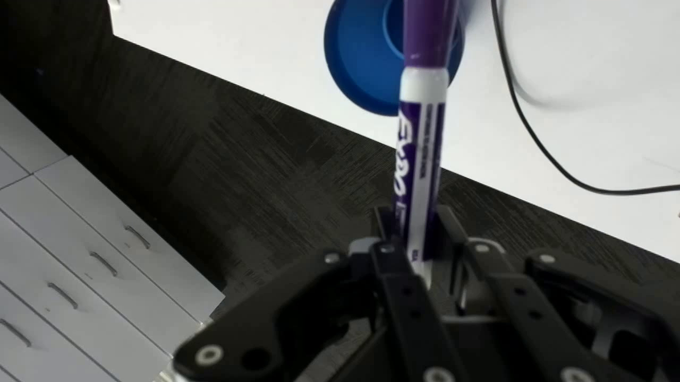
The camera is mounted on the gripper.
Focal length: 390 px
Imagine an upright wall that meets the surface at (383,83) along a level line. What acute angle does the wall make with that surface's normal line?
Around 54°.
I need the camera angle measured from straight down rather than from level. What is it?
Around 37°.
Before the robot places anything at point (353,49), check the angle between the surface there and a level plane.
Around 71°.
